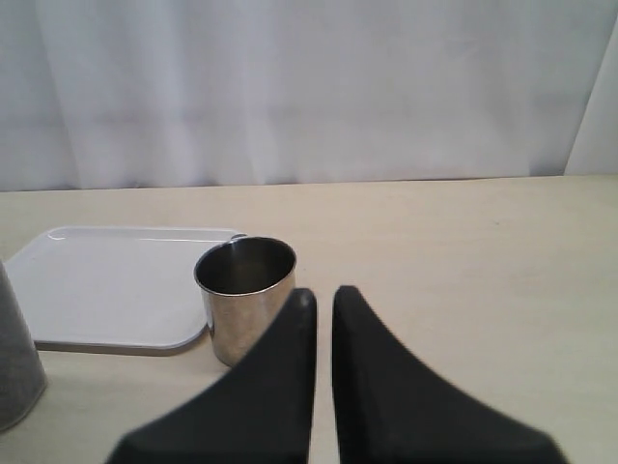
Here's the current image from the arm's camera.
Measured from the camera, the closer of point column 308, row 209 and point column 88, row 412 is point column 88, row 412.
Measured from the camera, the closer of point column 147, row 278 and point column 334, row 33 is point column 147, row 278.
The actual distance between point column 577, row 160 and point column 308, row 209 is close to 15.6 inches.
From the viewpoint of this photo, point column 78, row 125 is 27.2 inches away.
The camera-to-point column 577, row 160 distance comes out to 27.3 inches.
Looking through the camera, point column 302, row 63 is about 24.9 inches away.
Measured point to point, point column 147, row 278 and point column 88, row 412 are 6.8 inches apart.
